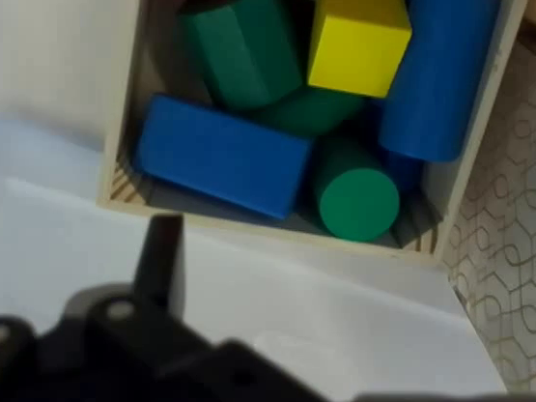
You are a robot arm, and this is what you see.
**After applying np.flipud to the image, which would appear lower, the yellow block at x=361, y=26 or the green cylinder-shaped block at x=352, y=186?**
the yellow block

**Which way would a fan aimed from the green cylinder-shaped block at x=352, y=186 at the blue block at x=211, y=152 push the air, right or left as seen by the camera?**
left

**Shifting my gaze from the green cylinder-shaped block at x=352, y=186 to the blue block at x=211, y=152 in this shot, do my eyes move right or left?**
left

**With y measured downward from the top of the image, whose center has the lower y number, the yellow block at x=361, y=26 or the blue block at x=211, y=152?**
the yellow block

